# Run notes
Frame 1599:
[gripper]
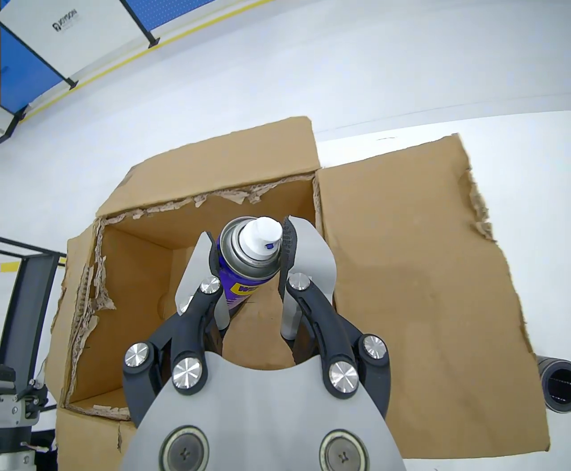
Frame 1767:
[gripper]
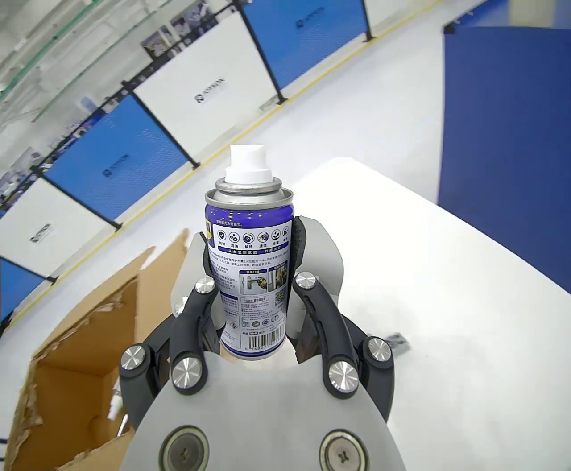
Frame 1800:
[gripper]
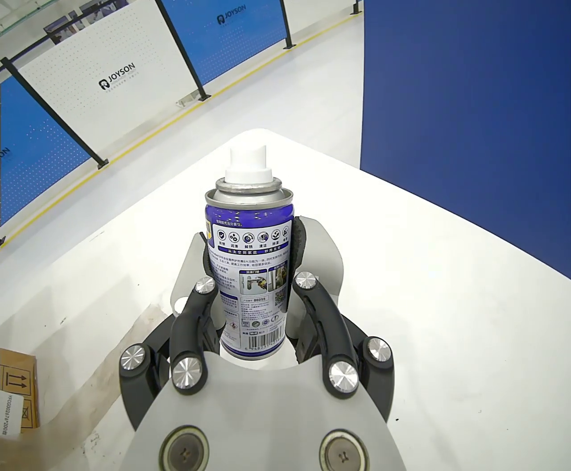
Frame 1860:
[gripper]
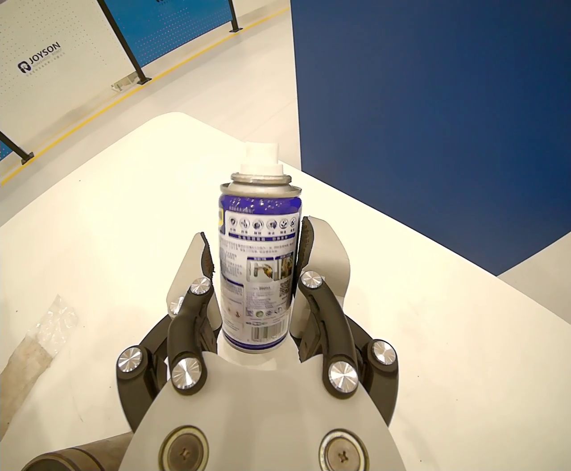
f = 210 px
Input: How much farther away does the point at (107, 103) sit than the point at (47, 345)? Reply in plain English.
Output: Compared with the point at (47, 345), the point at (107, 103) is farther from the lens by 1.91 m.
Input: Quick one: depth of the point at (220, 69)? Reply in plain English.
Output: The point at (220, 69) sits 2.02 m from the camera.
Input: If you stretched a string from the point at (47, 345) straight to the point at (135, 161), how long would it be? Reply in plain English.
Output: A string stretched from the point at (47, 345) to the point at (135, 161) would measure 0.24 m.
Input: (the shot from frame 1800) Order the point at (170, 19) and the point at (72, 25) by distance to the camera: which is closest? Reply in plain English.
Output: Weighing the point at (170, 19) against the point at (72, 25) for camera distance, the nearer is the point at (72, 25).
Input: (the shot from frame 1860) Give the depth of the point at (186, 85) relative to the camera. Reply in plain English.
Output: The camera is separated from the point at (186, 85) by 1.96 m.
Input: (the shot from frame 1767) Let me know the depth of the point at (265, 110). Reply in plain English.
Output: The estimated depth of the point at (265, 110) from the camera is 2.70 m.
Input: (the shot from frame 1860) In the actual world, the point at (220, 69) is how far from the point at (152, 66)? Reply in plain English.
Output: Taking depth into account, the point at (220, 69) and the point at (152, 66) are 0.80 m apart.
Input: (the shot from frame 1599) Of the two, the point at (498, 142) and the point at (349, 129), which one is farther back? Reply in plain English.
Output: Between the point at (498, 142) and the point at (349, 129), the greater distance from the camera belongs to the point at (349, 129).
